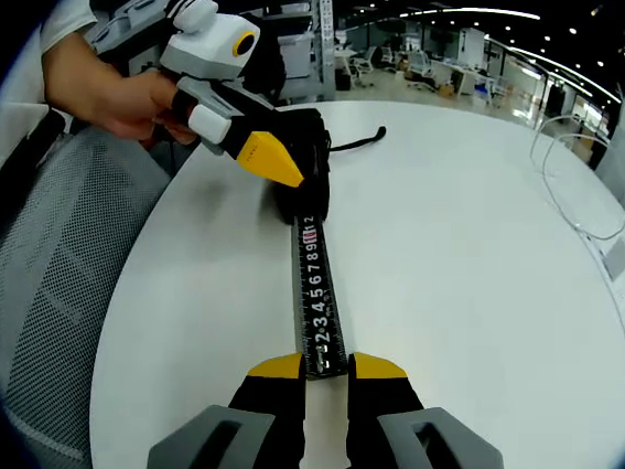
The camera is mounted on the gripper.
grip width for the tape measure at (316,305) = 0.024 m
